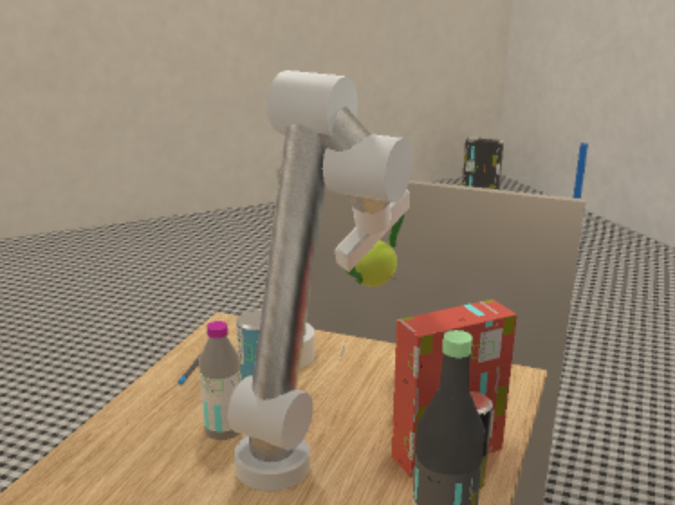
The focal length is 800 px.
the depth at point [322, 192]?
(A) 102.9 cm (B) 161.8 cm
A
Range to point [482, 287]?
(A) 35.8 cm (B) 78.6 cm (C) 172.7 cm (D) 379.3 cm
C
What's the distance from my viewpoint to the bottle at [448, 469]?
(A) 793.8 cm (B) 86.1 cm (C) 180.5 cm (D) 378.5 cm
B
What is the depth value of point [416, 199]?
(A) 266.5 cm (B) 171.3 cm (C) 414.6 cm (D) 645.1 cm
B
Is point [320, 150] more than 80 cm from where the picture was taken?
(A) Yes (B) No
A
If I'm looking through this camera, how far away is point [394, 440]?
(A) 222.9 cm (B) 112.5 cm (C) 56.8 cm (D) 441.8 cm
B
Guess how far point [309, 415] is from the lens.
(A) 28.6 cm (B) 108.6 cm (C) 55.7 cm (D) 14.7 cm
B
